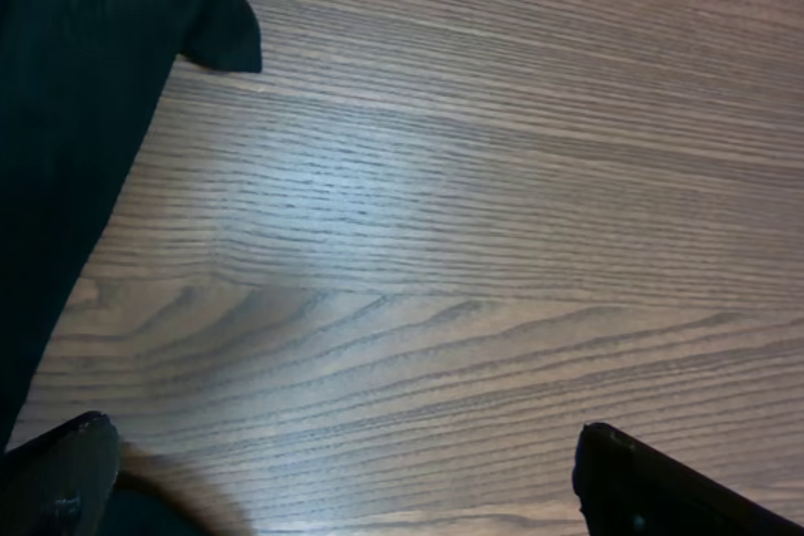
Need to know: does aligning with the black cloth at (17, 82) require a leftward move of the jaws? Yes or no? yes
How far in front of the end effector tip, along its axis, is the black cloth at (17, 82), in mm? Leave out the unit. 124
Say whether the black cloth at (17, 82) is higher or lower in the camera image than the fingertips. higher
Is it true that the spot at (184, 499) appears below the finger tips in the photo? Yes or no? yes
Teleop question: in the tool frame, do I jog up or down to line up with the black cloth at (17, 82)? up
